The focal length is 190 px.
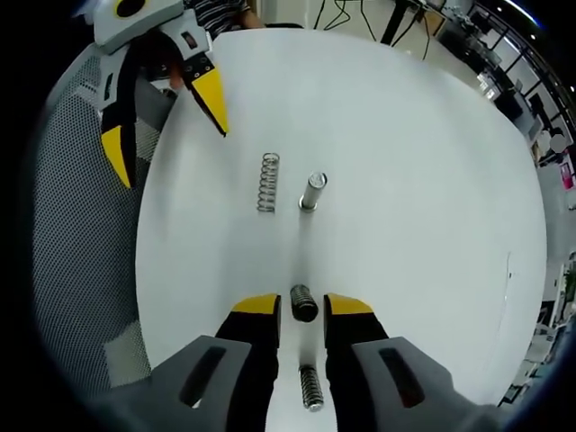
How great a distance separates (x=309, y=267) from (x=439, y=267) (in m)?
0.153

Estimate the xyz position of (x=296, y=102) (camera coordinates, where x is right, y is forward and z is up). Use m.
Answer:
(0.002, 0.199, 0.133)

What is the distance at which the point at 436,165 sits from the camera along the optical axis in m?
0.194

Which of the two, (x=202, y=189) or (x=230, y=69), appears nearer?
(x=202, y=189)

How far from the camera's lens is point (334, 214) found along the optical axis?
0.171m

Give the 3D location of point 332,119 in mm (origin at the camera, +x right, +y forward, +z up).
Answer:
(43, 196, 108)

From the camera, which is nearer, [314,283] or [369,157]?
[314,283]

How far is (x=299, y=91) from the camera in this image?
0.668 feet

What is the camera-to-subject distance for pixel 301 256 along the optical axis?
162mm

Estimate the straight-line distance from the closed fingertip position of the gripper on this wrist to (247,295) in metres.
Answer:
0.053

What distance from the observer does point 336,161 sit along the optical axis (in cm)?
18.3

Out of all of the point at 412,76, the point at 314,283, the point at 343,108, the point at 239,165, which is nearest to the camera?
the point at 314,283

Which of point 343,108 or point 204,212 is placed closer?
point 204,212

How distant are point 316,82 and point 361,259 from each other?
0.225 m

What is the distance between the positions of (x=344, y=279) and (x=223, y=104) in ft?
0.553

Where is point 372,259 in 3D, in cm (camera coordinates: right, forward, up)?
(7.2, 16.4, -4.2)

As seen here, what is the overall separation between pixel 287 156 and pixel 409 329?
0.225 meters

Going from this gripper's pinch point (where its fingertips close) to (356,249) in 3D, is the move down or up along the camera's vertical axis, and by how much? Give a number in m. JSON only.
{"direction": "up", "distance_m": 0.030}

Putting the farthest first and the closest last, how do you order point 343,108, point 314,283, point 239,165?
1. point 343,108
2. point 239,165
3. point 314,283

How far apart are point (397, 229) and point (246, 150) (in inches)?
6.75

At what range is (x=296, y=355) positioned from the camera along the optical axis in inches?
5.51

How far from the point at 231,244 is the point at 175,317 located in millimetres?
100

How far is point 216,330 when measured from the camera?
0.465 ft

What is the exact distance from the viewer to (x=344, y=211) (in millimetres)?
172

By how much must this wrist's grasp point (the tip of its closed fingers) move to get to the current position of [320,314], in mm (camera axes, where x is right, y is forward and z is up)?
(19, 25, -27)

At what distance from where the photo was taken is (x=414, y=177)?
186 mm

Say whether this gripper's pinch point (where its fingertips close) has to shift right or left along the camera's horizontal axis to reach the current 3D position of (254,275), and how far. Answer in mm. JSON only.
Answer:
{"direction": "left", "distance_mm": 39}
